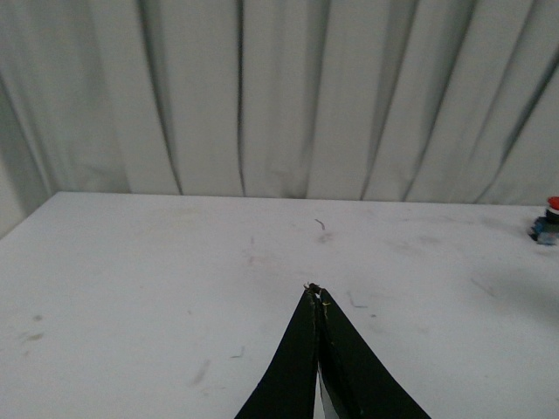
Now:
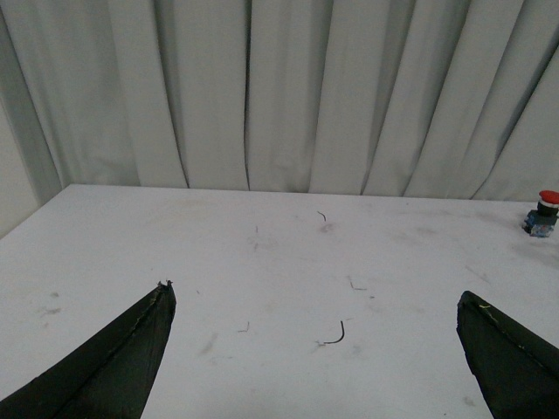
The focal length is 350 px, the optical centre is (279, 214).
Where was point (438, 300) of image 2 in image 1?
[443, 318]
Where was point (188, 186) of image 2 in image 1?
[180, 193]
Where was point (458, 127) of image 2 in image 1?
[463, 130]
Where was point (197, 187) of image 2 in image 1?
[190, 193]
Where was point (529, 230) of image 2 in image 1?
[536, 238]
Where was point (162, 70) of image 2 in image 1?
[149, 73]
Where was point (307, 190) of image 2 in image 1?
[305, 196]
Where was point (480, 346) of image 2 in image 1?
on the gripper
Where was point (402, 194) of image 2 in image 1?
[403, 199]
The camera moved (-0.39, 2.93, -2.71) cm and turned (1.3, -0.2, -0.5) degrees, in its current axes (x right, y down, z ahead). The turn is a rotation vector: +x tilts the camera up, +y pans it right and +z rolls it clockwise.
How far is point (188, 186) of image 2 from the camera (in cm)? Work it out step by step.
In image 1: (180, 193)
Lens distortion: small
Corrected for the turn = (180, 193) rotated by (-1.3, 0.2, 0.5) degrees = (182, 200)
Parallax in y = 200 - 186 = 14 px
Pixels from centre = 200 - 214 = -14 px
Depth = (focal length × move down - pixels from centre × move ahead) / parallax = (350 × 2.93 - (-14) × (-2.71)) / 14 = (1025.5 - 37.94) / 14 = 987.56 / 14 = 70.5 cm
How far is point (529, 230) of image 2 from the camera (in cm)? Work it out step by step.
In image 1: (536, 238)
Lens distortion: small
Corrected for the turn = (536, 238) rotated by (-1.3, 0.2, 0.5) degrees = (538, 248)
Parallax in y = 248 - 230 = 18 px
Pixels from centre = 248 - 214 = 34 px
Depth = (focal length × move down - pixels from centre × move ahead) / parallax = (350 × 2.93 - 34 × (-2.71)) / 18 = (1025.5 - (-92.14)) / 18 = 1117.64 / 18 = 62.1 cm
